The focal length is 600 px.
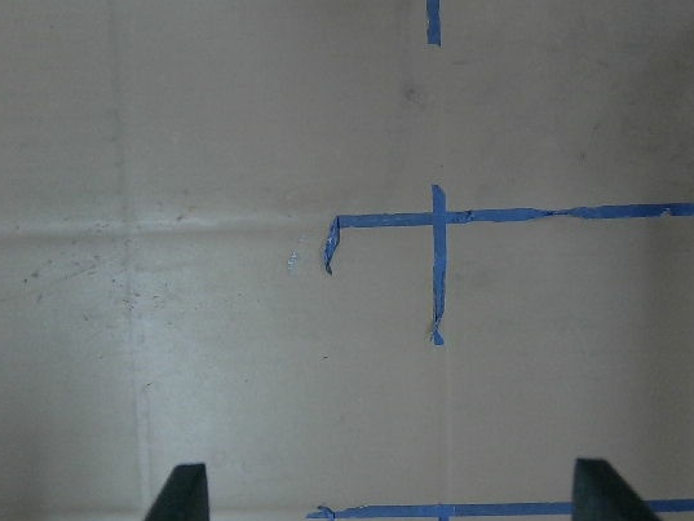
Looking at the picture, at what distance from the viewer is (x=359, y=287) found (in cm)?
48.5

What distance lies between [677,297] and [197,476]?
0.453 meters

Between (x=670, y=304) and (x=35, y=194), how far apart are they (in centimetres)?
51.7

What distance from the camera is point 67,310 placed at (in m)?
0.491

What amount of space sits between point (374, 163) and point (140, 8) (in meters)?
0.220

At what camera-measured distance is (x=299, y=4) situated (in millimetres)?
468

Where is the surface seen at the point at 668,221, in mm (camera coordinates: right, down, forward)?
(254, -31, 475)

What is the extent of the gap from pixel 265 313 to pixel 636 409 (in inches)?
12.20

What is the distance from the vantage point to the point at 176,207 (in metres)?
0.482

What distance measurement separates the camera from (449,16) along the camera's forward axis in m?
0.466

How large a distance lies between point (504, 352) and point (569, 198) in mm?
133

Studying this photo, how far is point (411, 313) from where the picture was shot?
19.11 inches

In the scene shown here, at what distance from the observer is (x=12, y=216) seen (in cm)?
48.5

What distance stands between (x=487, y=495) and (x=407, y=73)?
348 mm

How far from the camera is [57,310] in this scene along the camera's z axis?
491 mm

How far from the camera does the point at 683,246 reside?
0.476 m

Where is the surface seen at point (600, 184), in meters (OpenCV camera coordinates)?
(0.199, -0.060, 0.474)

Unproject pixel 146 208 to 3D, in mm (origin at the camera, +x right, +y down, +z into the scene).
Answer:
(-161, -42, 483)
